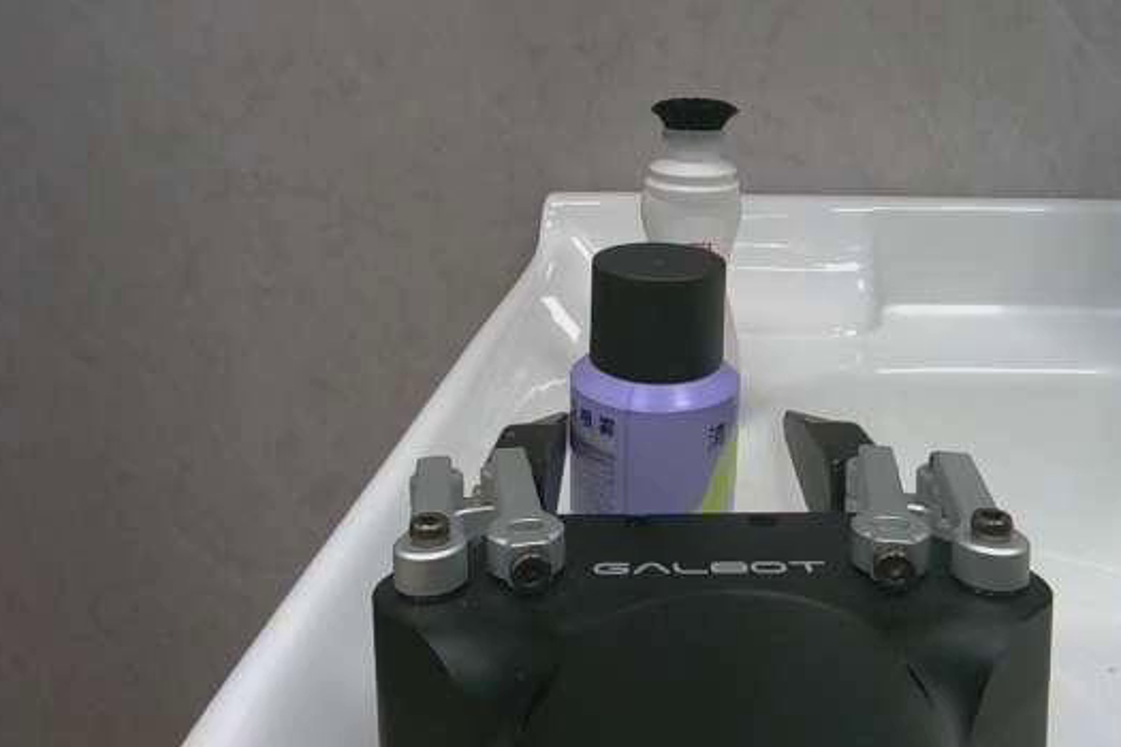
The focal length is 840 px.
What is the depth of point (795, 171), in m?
0.561
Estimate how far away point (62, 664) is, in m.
0.733
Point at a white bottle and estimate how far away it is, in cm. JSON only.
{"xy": [688, 203], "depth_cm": 34.5}
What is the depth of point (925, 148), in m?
0.549
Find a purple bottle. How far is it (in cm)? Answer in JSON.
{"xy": [656, 387], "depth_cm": 19.4}
